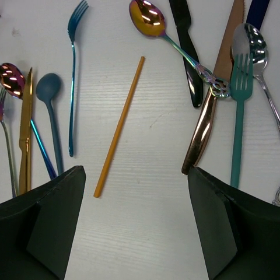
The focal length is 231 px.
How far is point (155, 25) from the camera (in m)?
0.271
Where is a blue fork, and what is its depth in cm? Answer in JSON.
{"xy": [73, 87], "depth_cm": 31.4}
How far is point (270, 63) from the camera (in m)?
0.240
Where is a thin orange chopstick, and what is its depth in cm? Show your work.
Location: (119, 125)
Endpoints: (96, 197), (143, 56)
Size in the image = √((143 - 96)² + (197 - 56)²) = 149 px
Real size ≈ 18.5 cm
Distance from the camera = focal length × real size / size in the image = 231 × 18.5 / 149 = 28.7 cm
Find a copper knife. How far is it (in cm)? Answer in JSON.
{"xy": [207, 116], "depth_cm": 25.3}
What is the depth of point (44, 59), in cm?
33.7
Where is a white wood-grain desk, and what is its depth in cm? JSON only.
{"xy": [149, 232], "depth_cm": 27.0}
